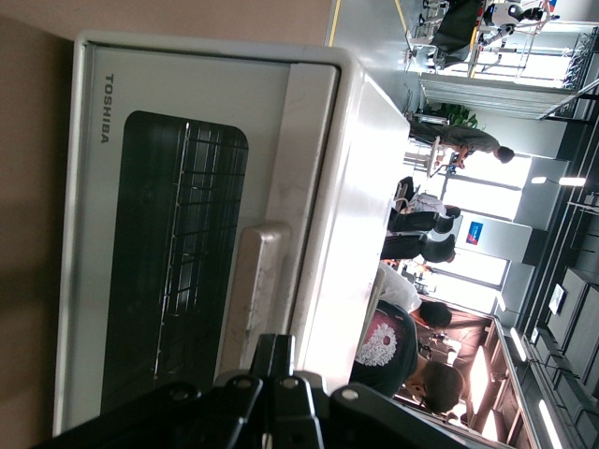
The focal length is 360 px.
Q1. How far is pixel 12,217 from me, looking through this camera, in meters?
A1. 0.235 meters.

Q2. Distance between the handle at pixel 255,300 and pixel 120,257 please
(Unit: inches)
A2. 4.9 inches.

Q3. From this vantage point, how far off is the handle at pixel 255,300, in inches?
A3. 6.3 inches.

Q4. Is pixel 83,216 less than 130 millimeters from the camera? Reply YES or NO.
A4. NO.

